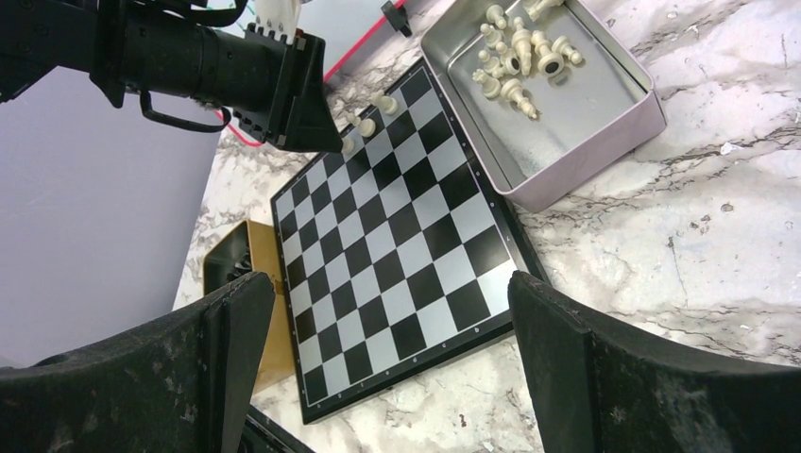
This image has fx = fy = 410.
1. What's the camera's distance to the chessboard seen at [404, 243]? Report lengths in inches. Leave out the unit.
14.7
2. How big is the sideways gap from the hand to the chessboard seen at [404, 243], and which way? Report lengths in inches. Leave out the unit. Use signs: + is right.
+0.3
